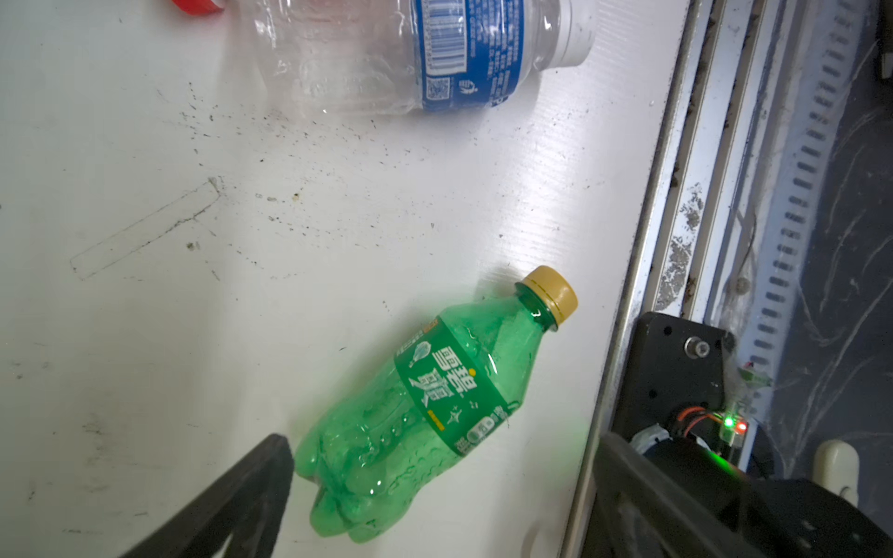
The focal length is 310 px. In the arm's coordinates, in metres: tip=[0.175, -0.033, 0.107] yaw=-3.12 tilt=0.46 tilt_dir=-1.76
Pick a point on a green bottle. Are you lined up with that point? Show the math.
Green bottle: pixel (448, 390)
Going straight down, the gripper lands at: (435, 400)
Gap right in the image ≈ 0.005 m
Gap up in the image ≈ 0.004 m
Image right, in the arm's axes = (cos(yaw), sin(yaw)) = (cos(-3.12), sin(-3.12)) = (-1.000, -0.022)
Image up, in the arm's axes = (-sin(yaw), cos(yaw)) = (0.022, -1.000)
Move = gap right · image right + gap up · image up = 0.005 · (-1.000, -0.022) + 0.004 · (0.022, -1.000) = (-0.005, -0.004) m
Target = tip + move = (0.175, -0.033) + (-0.005, -0.004) = (0.170, -0.037) m
Distance to move = √((-0.005)² + (-0.004)²) = 0.006 m
Lined up (within 0.02 m)? 0.006 < 0.02, so yes
